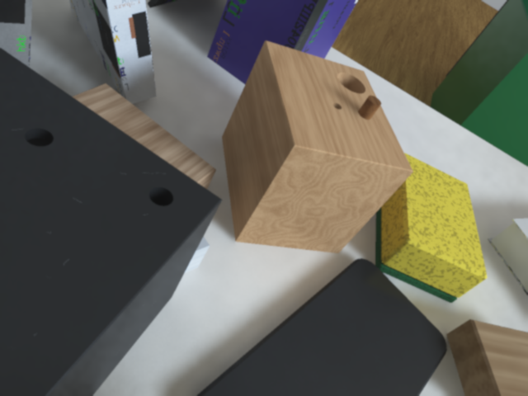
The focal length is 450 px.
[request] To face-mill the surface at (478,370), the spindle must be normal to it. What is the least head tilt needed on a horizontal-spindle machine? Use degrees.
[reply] 0°.
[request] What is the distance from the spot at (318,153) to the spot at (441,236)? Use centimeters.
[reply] 11.5 cm.
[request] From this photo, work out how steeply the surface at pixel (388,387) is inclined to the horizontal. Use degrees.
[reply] 0°.
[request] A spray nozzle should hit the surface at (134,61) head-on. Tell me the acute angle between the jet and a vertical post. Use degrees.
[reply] 90°.
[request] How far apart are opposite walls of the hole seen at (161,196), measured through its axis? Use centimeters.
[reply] 0.8 cm.
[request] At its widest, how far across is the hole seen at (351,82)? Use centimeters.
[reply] 1.9 cm.
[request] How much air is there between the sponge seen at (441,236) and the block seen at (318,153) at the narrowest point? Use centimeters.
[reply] 2.6 cm.
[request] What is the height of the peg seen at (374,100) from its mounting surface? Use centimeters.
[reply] 1.0 cm.
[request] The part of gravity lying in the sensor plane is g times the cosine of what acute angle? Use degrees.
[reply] 42°.
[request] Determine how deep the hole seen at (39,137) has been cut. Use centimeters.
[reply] 0.5 cm.
